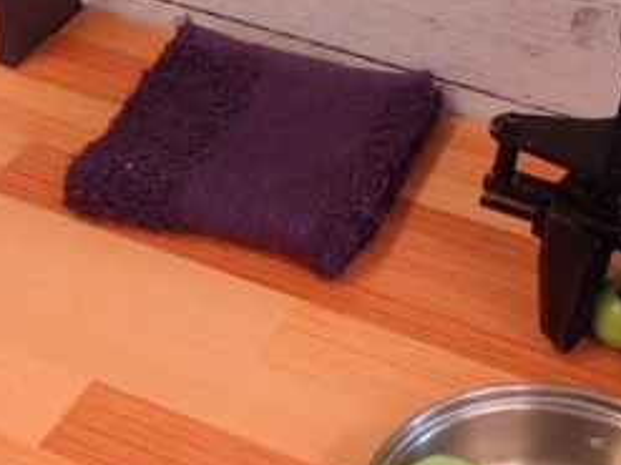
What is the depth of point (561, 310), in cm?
46.3
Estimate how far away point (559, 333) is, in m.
0.469
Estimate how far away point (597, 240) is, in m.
0.445
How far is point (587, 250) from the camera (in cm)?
44.4
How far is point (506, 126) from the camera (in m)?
0.446
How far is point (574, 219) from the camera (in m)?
0.441
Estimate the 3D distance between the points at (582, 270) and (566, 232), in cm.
1.3
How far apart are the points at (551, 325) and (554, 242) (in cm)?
3.1
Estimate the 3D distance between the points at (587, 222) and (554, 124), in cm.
3.1
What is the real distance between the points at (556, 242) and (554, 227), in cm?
0.5
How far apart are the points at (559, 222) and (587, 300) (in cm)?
3.9
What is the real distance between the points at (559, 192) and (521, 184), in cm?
1.4
